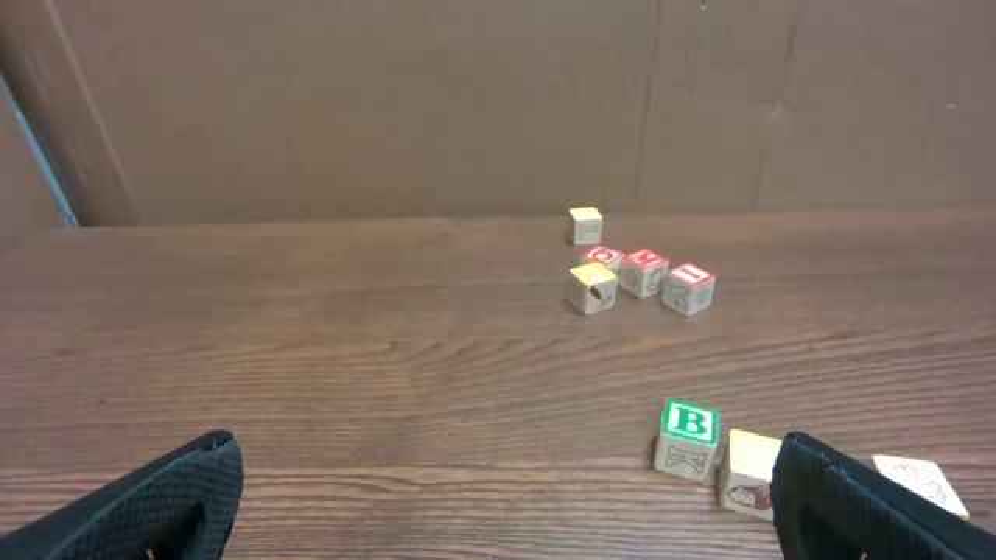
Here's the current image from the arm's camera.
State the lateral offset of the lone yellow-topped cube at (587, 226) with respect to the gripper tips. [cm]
8.9 cm right
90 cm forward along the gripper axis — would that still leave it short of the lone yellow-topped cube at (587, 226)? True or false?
False
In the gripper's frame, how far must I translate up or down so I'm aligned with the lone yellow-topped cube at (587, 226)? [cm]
10.7 cm down
